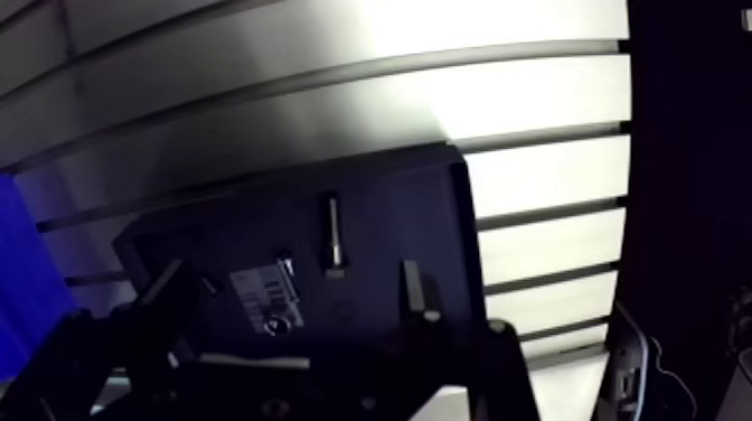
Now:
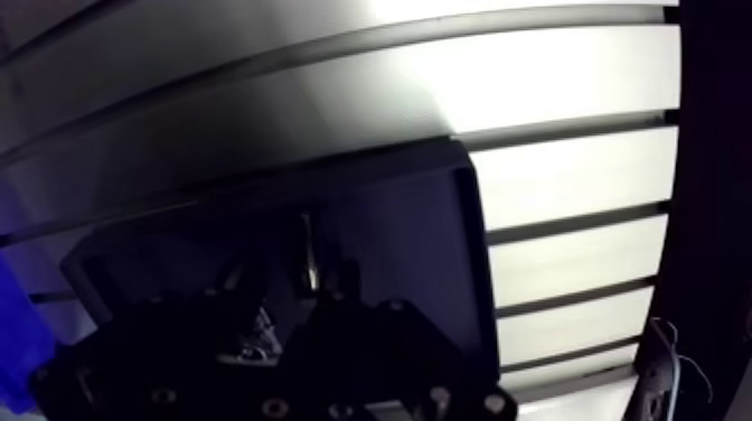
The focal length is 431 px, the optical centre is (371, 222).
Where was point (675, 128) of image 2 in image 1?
[628, 136]
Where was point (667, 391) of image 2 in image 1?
[637, 368]
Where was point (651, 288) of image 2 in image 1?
[615, 272]
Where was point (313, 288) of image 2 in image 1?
[336, 262]
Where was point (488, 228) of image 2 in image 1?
[477, 217]
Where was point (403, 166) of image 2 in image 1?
[412, 162]
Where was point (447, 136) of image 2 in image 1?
[444, 141]
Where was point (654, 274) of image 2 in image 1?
[616, 260]
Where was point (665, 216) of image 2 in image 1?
[623, 209]
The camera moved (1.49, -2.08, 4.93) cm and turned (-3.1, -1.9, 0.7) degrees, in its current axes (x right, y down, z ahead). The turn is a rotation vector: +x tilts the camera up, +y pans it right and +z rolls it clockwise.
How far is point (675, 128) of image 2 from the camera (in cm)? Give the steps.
Match in image 1: (628, 136)
Lens distortion: too large to triangulate
Depth by eye ≈ 16.8 cm
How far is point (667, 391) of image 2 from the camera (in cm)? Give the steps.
Match in image 1: (637, 368)
Lens distortion: too large to triangulate
Depth by eye ≈ 24.4 cm
